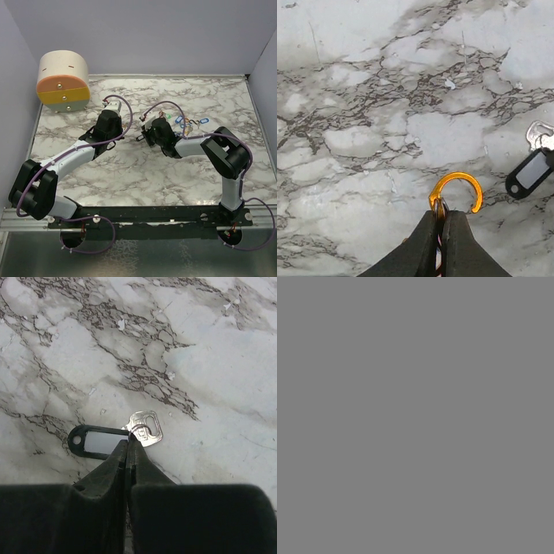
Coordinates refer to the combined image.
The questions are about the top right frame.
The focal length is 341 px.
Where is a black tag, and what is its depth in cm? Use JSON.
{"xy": [530, 172], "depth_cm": 26.1}
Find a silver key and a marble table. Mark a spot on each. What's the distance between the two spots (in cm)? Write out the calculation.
Silver key: pixel (542, 134), depth ≈ 26.9 cm
Marble table: pixel (310, 94), depth ≈ 23.9 cm
Gap in the image plane ≈ 17.3 cm
Depth gap = 26.9 - 23.9 = 3.0 cm
Straight-line distance = √(gap in the image plane² + depth gap²) = √(17.3² + 3.0²) = 17.6 cm
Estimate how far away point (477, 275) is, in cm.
7.8
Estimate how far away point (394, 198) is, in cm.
24.3
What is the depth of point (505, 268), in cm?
25.4
